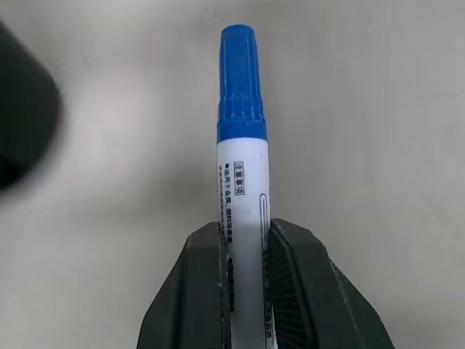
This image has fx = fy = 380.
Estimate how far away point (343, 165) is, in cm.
11.8
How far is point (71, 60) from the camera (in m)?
0.143
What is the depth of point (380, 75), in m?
0.124
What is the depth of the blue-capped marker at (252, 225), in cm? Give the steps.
Actual span: about 1.2 cm
Edge pixels: (222, 227), (269, 225)
Span in the image = sqrt((269 - 222)^2 + (227 - 225)^2) = 47 px
Distance = focal length * actual span / span in the image = 380 * 1.2 / 47 = 9.7 cm
